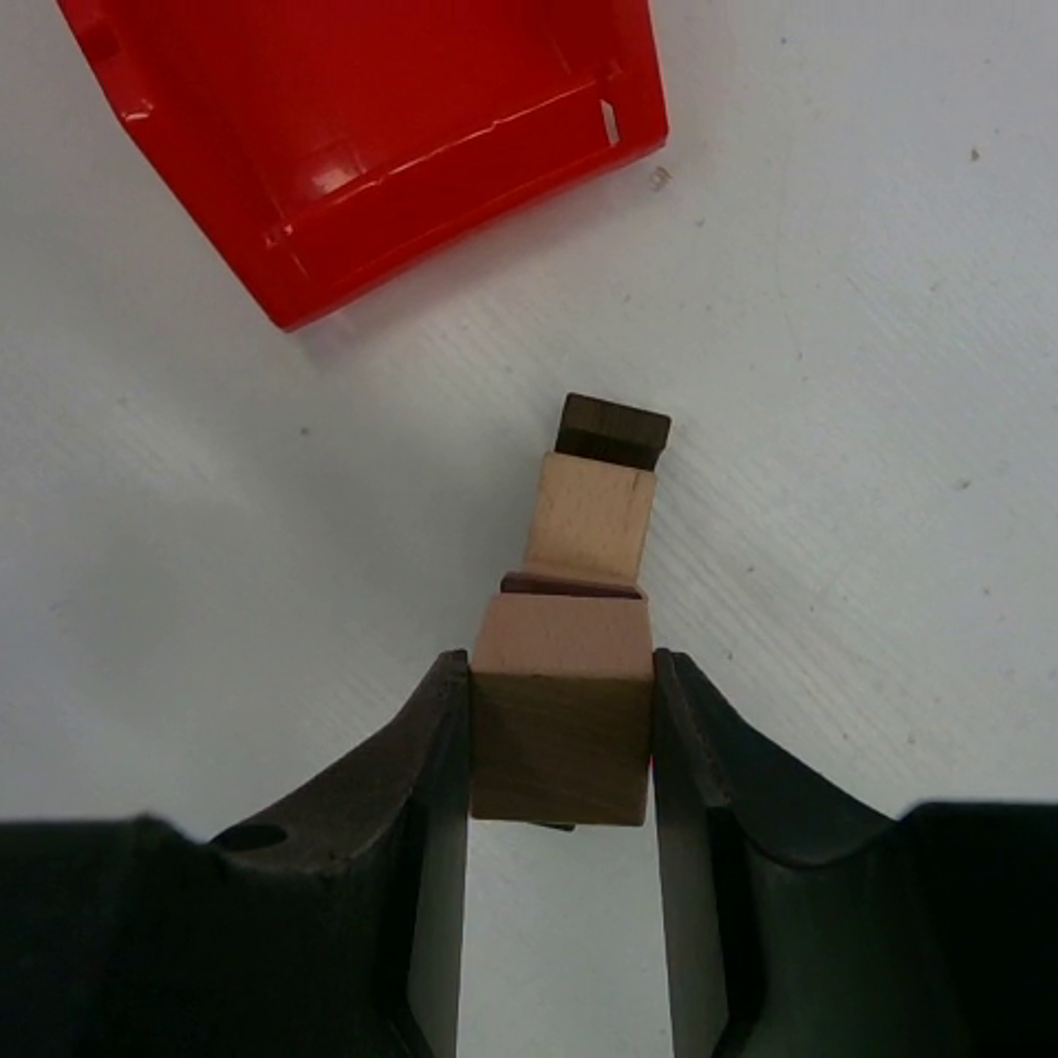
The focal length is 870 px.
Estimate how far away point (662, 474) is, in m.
0.253
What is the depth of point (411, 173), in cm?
22.4
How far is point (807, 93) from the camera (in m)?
0.246
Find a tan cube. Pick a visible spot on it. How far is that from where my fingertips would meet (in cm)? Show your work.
Where the fingertips would meet: at (571, 647), depth ≈ 14.9 cm
Tan cube: at (558, 666), depth ≈ 13.3 cm
Forward = object depth − fingertip depth = 13.3 − 14.9 = -1.6 cm
Right of the fingertips ≈ -0.2 cm
Down from the fingertips ≈ 0.1 cm
Total distance = √(forward² + right² + down²) = √((-1.6)² + (-0.2)² + 0.1²) = 1.6 cm
